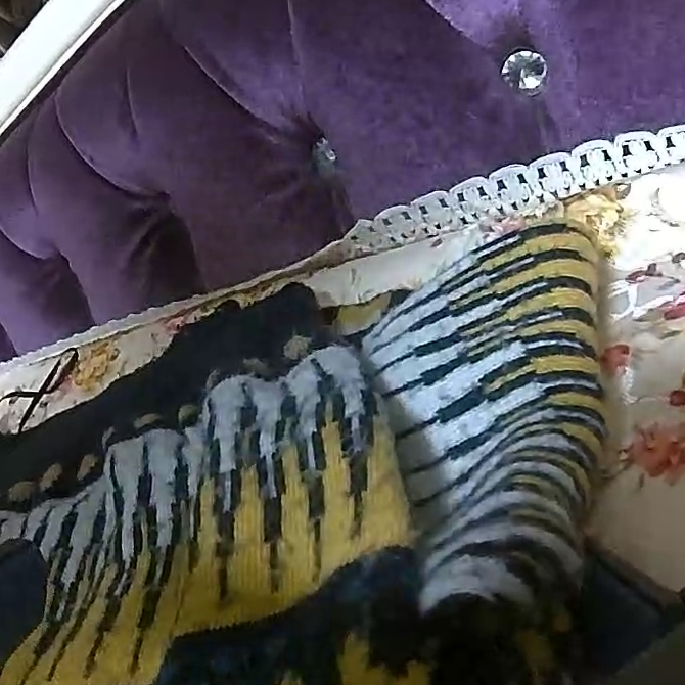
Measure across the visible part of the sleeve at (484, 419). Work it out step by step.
Real span ≈ 4.6 cm
Endpoints: (391, 425), (610, 413)
Apparent span = √((610 - 391)² + (425 - 413)²) = 219 px
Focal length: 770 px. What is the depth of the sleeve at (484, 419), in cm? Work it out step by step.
Depth = focal length · real span / apparent span = 770 · 4.6 / 219 = 16.2 cm
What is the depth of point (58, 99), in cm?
35.9
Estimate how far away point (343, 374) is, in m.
0.188
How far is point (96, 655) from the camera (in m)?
0.151
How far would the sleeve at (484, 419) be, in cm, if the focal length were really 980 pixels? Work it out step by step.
Depth = focal length · real span / apparent span = 980 · 4.6 / 219 = 20.6 cm
